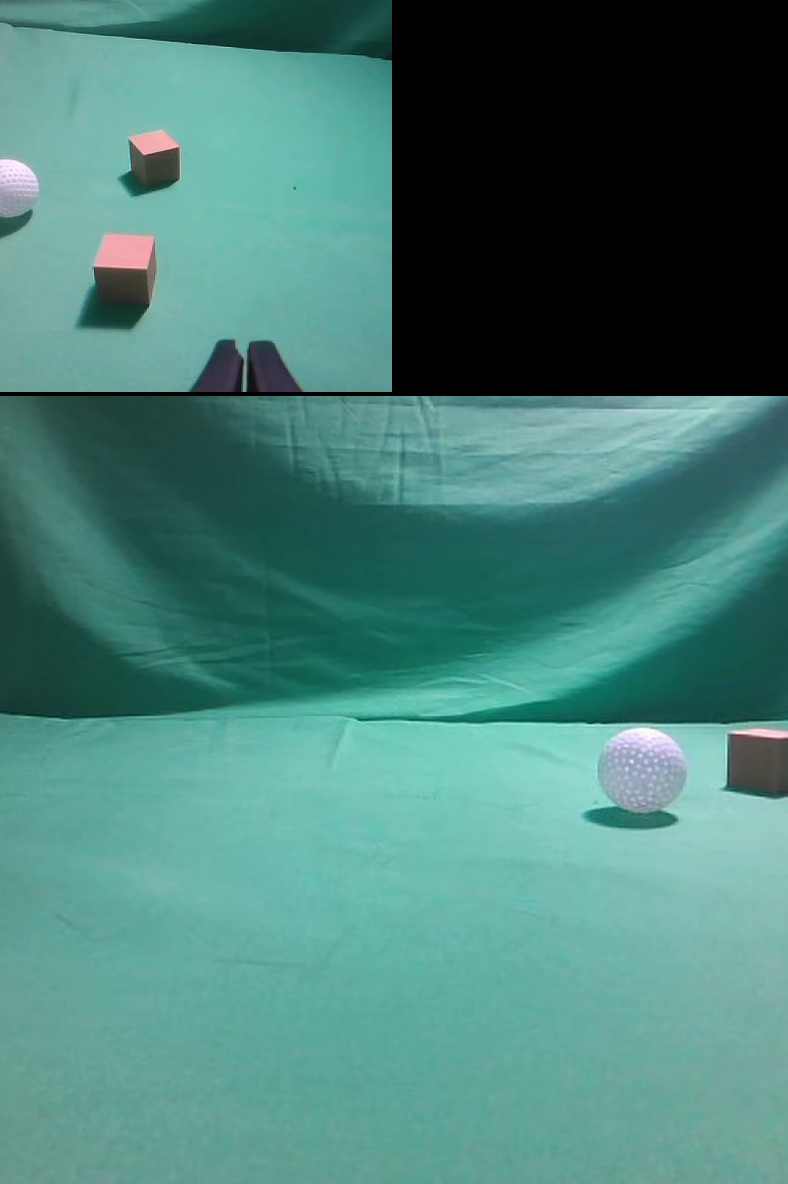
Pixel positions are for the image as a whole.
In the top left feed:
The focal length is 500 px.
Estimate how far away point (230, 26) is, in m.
0.642
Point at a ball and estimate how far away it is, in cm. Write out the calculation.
Pixel: (7, 186)
Edge pixels: (8, 158), (8, 217)
Span in the image = 217 - 158 = 59 px
True span ≈ 4.0 cm
Distance from the camera = focal length * true span / span in the image = 500 * 4.0 / 59 = 33.9 cm
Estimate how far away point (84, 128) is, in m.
0.453
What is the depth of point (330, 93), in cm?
54.1
